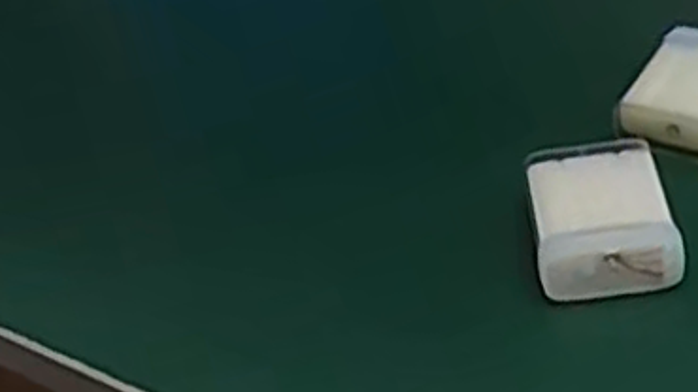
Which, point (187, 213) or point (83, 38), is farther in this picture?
point (187, 213)

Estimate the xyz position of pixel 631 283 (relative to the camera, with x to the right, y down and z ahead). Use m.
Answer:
(0.083, 0.026, 0.325)

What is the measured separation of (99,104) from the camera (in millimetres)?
923

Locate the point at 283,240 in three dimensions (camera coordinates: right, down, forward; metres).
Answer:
(-0.055, 0.038, 0.996)

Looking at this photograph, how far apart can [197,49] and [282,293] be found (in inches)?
11.36

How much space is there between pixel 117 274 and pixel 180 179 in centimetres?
16.4

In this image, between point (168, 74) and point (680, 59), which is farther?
point (168, 74)

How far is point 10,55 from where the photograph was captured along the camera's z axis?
896 millimetres

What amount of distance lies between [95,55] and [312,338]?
1.025ft

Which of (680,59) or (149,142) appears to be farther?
(149,142)

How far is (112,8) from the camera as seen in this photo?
2.694ft

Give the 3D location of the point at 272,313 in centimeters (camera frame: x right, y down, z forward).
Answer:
(-6.9, 10.9, 107.2)

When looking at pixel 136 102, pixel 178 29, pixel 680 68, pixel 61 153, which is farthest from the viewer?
pixel 61 153

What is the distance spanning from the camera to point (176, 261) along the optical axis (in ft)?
3.46

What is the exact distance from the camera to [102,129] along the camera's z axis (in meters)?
0.95

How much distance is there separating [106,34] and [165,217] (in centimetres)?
22.1

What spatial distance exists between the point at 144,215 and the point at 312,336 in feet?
0.60

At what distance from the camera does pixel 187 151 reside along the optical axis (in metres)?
0.95

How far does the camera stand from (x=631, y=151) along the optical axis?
34.7 centimetres

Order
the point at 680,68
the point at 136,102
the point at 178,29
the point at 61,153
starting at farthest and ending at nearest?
the point at 61,153, the point at 136,102, the point at 178,29, the point at 680,68

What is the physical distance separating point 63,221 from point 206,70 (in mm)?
291

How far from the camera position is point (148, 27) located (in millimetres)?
828

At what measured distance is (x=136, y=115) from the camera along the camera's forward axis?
36.47 inches
